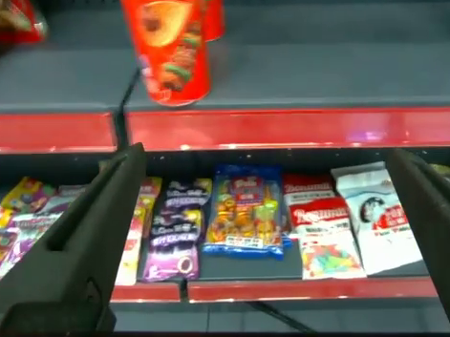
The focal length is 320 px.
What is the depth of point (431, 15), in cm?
47.2
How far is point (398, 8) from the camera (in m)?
0.495
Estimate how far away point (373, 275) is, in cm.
61.7
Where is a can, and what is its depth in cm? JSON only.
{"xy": [163, 15], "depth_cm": 25.3}
